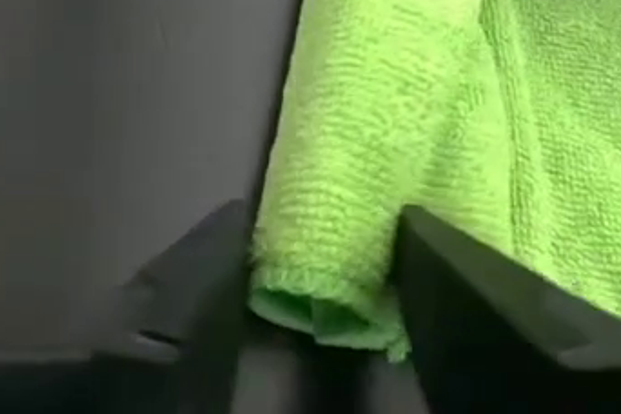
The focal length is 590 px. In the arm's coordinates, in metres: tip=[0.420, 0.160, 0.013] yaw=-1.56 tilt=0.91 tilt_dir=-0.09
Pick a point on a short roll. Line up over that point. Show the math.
Short roll: pixel (367, 100)
Going straight down, the gripper lands at: (326, 220)
Offset right in the picture ≈ 0.007 m
Offset up in the picture ≈ 0.020 m
Picture right, in the arm's axes = (cos(yaw), sin(yaw)) = (cos(-1.56), sin(-1.56)) = (0.011, -1.000)
Picture up, in the arm's axes = (-sin(yaw), cos(yaw)) = (1.000, 0.011)
Move = offset right × picture right + offset up × picture up = 0.007 × (0.011, -1.000) + 0.020 × (1.000, 0.011) = (0.020, -0.007) m
New position = tip + move = (0.420, 0.160) + (0.020, -0.007) = (0.440, 0.153) m
Distance to move = √(0.020² + (-0.007)²) = 0.021 m
Lined up to begin with (within 0.02 m)? 0.021 ≥ 0.02, so no
